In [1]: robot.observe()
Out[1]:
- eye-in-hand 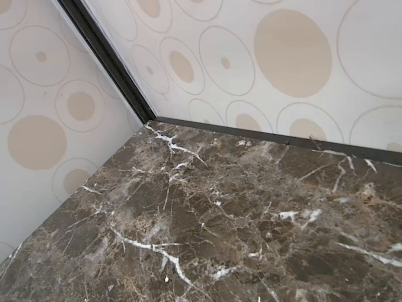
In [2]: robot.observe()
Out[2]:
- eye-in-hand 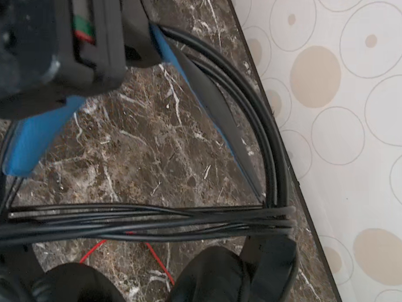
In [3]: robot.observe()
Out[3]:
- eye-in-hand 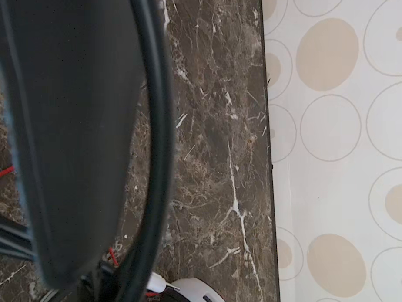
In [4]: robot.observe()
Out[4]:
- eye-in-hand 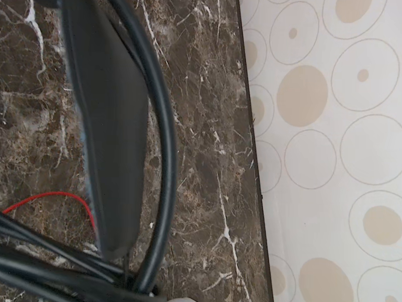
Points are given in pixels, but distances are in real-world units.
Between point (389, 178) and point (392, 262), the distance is 12.3 centimetres.
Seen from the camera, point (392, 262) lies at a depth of 42.9 centimetres.
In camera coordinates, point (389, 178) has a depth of 43.3 centimetres.
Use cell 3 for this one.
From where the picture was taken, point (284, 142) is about 54.8 centimetres away.
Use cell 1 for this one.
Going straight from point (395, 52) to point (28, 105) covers 61.5 centimetres.
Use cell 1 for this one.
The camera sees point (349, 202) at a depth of 28.1 centimetres.
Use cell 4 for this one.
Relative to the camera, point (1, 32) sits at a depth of 34.1 centimetres.
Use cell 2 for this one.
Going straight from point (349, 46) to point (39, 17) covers 51.7 centimetres.
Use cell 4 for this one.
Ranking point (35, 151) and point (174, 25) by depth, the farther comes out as point (174, 25).
